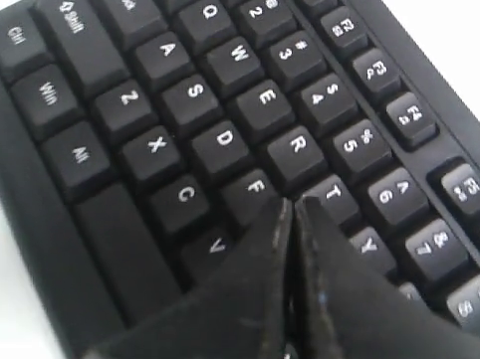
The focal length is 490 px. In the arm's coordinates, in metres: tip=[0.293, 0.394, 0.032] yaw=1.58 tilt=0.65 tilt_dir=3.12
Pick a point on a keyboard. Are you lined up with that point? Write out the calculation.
Keyboard: pixel (203, 74)
Spot straight below the gripper: (287, 261)
Error right in the picture ≈ -0.028 m
Error up in the picture ≈ 0.059 m
Picture right, in the arm's axes = (cos(yaw), sin(yaw)) = (cos(1.58), sin(1.58)) = (-0.009, 1.000)
Picture up, in the arm's axes = (-sin(yaw), cos(yaw)) = (-1.000, -0.009)
Move = error right · picture right + error up · picture up = -0.028 · (-0.009, 1.000) + 0.059 · (-1.000, -0.009) = (-0.059, -0.029) m
Target = tip + move = (0.293, 0.394) + (-0.059, -0.029) = (0.234, 0.365) m
Length of the move = √((-0.059)² + (-0.029)²) = 0.066 m
Lined up (within 0.02 m)? 0.066 ≥ 0.02, so no
